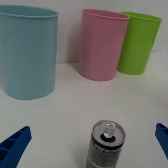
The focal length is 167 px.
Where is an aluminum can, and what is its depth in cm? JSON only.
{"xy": [105, 151], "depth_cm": 24.1}
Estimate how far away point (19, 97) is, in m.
0.455
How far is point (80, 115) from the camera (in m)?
0.433
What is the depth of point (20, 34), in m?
0.365
